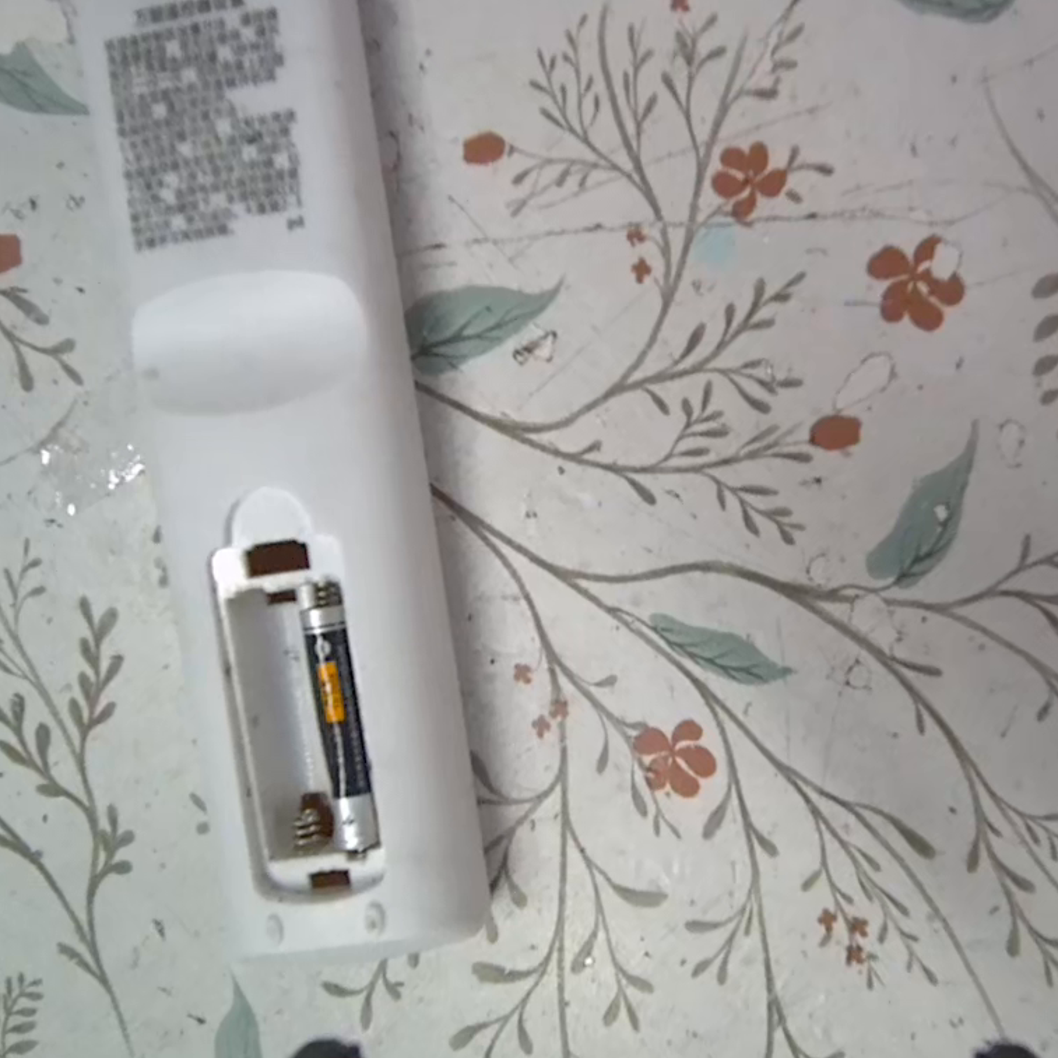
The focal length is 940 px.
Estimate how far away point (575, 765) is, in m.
0.187
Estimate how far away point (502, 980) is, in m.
0.192
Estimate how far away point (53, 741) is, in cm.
19.5
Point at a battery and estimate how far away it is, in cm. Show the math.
Location: (327, 631)
Edge pixels: (317, 582), (359, 853)
Size in pixels = √((359 - 317)² + (853 - 582)²) = 274 px
Physical size ≈ 4.7 cm
Distance from the camera = focal length × physical size / size in pixels = 940 × 4.7 / 274 = 16.1 cm
